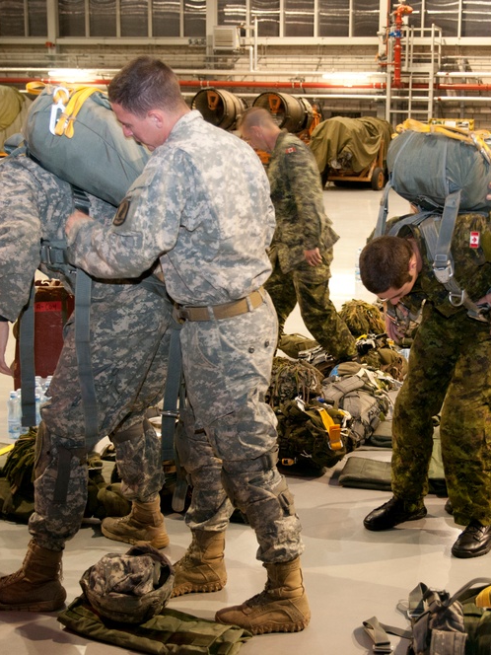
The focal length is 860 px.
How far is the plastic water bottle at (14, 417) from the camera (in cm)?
527.7
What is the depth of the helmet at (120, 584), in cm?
310.2
